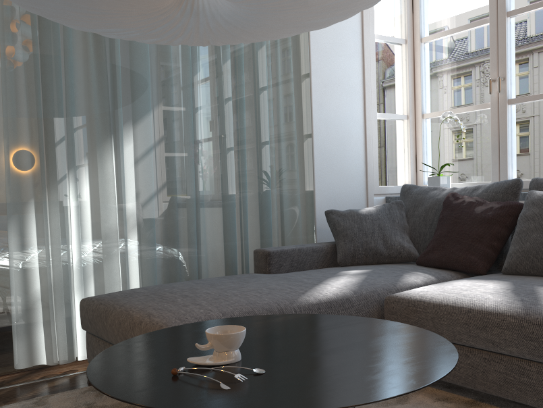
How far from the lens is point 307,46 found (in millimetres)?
3770

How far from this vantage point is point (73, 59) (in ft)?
9.72

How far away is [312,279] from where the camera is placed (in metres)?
2.76

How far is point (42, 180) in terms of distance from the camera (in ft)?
9.41

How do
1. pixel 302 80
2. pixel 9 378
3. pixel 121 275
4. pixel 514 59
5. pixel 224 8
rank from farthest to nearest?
pixel 514 59, pixel 302 80, pixel 121 275, pixel 9 378, pixel 224 8

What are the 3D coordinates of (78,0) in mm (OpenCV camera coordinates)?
(-588, -619, 1877)

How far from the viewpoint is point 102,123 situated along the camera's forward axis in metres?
3.03

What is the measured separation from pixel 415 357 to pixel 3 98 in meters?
2.29

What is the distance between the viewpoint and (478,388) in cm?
212

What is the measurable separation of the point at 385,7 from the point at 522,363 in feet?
101

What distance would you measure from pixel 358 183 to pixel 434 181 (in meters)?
0.49

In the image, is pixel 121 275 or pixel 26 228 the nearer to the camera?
pixel 26 228

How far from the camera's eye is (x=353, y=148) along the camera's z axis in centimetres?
398

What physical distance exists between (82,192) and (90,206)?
8cm

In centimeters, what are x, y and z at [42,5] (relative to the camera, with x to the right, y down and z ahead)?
(-73, -63, 197)

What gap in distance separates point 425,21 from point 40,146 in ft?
131

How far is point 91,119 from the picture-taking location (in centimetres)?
300

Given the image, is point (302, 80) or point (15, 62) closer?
point (15, 62)

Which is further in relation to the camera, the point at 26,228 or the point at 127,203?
the point at 127,203

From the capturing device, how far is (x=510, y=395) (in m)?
2.01

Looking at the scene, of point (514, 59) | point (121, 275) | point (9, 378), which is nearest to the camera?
point (9, 378)

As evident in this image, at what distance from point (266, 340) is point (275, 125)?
7.50ft

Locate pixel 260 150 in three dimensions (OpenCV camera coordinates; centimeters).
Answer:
(-6, -31, 356)
